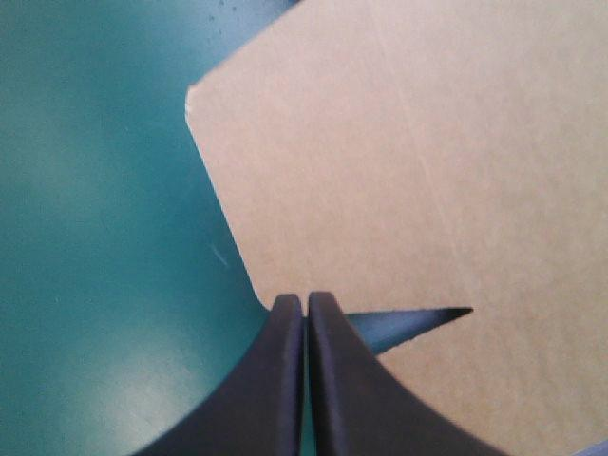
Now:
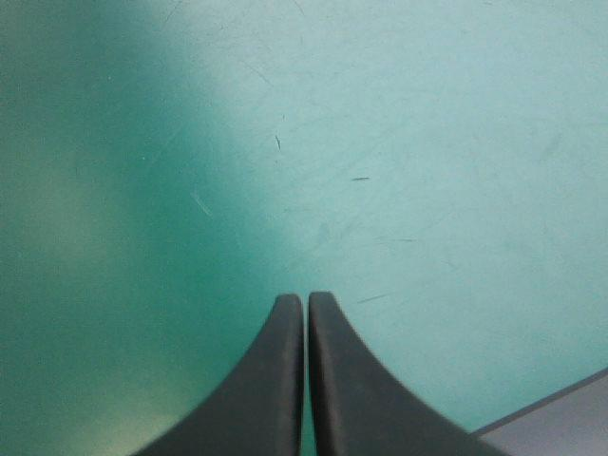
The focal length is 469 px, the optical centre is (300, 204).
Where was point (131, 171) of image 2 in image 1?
[155, 229]
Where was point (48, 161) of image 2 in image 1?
[79, 217]
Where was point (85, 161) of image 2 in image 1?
[113, 218]
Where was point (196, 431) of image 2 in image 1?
on the gripper
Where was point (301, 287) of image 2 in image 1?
hidden
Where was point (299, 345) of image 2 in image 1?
on the gripper
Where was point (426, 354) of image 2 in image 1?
hidden
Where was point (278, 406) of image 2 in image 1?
on the gripper
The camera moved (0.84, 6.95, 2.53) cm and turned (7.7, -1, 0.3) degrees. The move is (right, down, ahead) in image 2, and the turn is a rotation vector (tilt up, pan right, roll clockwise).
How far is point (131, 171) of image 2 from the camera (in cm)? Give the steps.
Match in image 1: (155, 229)
Lens distortion: small
With the camera's turn undone = (155, 229) rotated by (-7.7, 1, -0.3) degrees = (162, 294)
Disparity in y = 294 - 171 = 123 px
Pixels from centre = 294 - 204 = 90 px
Depth = (focal length * move down - pixels from centre * move ahead) / disparity = (469 * 6.95 - 90 * 2.53) / 123 = (3259.55 - 227.7) / 123 = 3031.85 / 123 = 24.6 cm
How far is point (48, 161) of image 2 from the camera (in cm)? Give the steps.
Match in image 1: (79, 217)
Lens distortion: small
With the camera's turn undone = (79, 217) rotated by (-7.7, 1, -0.3) degrees = (86, 281)
Disparity in y = 281 - 161 = 120 px
Pixels from centre = 281 - 204 = 77 px
Depth = (focal length * move down - pixels from centre * move ahead) / disparity = (469 * 6.95 - 77 * 2.53) / 120 = (3259.55 - 194.81) / 120 = 3064.74 / 120 = 25.5 cm
